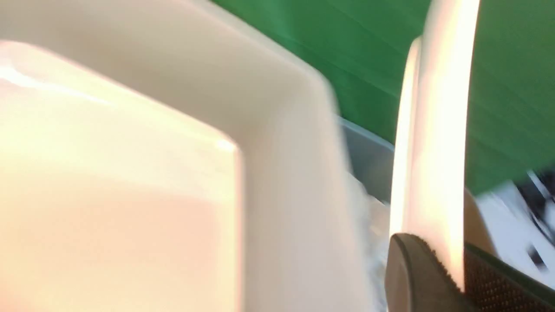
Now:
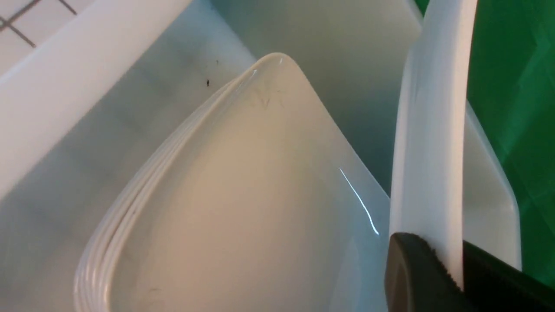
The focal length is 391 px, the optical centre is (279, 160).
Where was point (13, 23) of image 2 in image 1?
out of view
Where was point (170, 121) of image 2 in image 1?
out of view
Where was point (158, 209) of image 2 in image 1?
out of view
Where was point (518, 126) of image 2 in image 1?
[303, 26]
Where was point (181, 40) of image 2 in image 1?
out of view
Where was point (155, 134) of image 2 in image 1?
out of view
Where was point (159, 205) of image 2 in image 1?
out of view
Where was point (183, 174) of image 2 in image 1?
out of view
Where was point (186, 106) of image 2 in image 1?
out of view
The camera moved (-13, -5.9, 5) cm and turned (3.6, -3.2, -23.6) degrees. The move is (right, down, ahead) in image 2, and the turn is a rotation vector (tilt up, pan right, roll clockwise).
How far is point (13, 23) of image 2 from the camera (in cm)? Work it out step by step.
Match in image 1: out of view, so can't triangulate
Depth ≈ 21.8 cm
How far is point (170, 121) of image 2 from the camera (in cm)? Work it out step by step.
Match in image 1: out of view, so can't triangulate
Depth ≈ 28.2 cm
